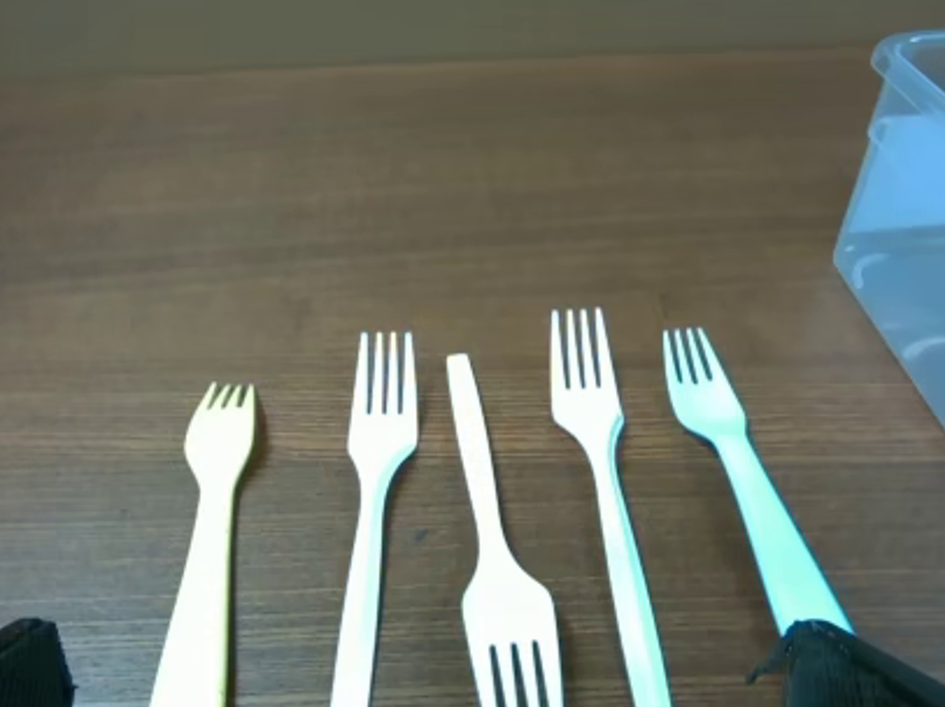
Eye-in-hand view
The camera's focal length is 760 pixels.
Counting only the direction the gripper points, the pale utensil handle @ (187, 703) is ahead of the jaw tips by 88 mm.
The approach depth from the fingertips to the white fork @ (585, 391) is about 203 mm.
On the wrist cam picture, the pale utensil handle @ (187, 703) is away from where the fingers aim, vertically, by 109 mm down.
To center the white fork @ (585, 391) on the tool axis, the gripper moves 63 mm right and 62 mm down.
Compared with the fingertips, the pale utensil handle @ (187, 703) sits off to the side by 71 mm left.
